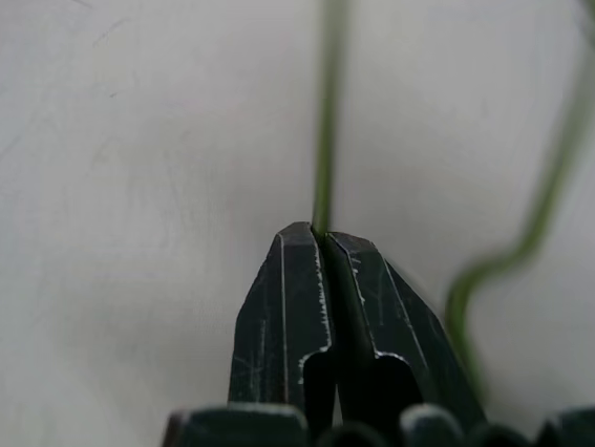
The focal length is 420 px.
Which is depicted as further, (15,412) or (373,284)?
(15,412)

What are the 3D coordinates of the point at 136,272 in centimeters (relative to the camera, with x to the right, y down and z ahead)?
(-4.2, 1.3, 10.8)

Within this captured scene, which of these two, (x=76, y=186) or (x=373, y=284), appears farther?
(x=76, y=186)

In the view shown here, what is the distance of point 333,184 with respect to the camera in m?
0.108

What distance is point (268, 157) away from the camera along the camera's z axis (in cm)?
11.1

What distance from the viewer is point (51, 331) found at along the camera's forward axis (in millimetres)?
105

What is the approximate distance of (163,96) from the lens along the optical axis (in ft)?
0.383

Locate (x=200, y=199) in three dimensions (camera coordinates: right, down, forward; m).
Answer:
(-0.026, -0.006, 0.111)

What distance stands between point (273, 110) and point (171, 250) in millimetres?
46

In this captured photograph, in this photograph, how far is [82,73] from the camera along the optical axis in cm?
12.2

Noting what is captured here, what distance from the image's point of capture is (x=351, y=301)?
68 mm

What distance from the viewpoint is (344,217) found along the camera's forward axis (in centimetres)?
10.7

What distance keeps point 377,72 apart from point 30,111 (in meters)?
0.102

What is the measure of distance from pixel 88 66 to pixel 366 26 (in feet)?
0.272

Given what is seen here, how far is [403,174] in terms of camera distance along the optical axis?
0.107 metres

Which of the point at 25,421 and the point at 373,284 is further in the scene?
the point at 25,421

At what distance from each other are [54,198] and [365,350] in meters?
0.097

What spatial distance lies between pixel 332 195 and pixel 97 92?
0.076 m

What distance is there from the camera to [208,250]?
0.356ft

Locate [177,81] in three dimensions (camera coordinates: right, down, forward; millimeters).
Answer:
(-34, -41, 117)
